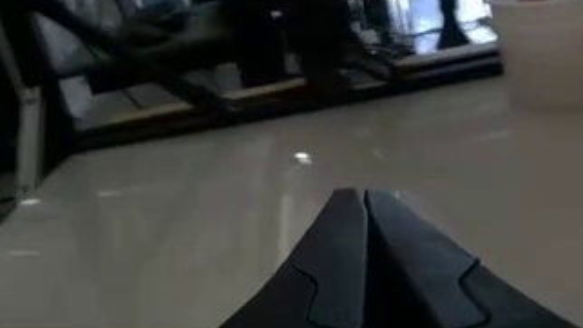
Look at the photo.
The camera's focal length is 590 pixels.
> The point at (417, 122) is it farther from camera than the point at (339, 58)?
Nope.
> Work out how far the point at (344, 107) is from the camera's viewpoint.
The estimated depth of the point at (344, 107) from the camera is 74.7 cm.
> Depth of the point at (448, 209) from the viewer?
The scene depth at the point at (448, 209) is 46.5 cm.
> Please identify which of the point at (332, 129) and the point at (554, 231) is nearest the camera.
Of the point at (332, 129) and the point at (554, 231), the camera is closer to the point at (554, 231).
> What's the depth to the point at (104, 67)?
The picture puts the point at (104, 67) at a depth of 104.9 cm.
